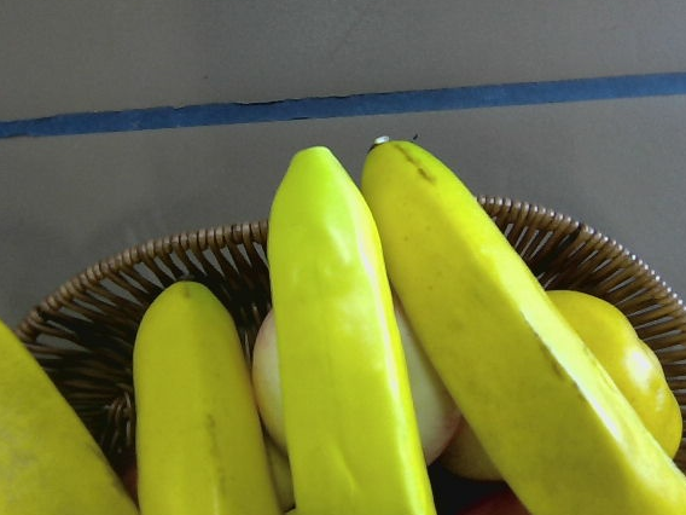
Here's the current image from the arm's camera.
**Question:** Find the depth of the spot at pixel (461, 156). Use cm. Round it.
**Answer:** about 26cm

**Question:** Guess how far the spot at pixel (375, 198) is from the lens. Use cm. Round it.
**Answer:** about 19cm

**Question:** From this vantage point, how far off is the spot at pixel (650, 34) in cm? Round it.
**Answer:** about 25cm

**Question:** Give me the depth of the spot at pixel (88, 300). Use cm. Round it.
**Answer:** about 22cm

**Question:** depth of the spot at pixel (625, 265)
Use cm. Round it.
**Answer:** about 22cm

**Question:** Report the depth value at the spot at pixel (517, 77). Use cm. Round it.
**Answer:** about 26cm

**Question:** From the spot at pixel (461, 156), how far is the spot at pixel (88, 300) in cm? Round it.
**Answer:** about 17cm

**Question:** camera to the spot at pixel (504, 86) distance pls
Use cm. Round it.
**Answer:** about 26cm

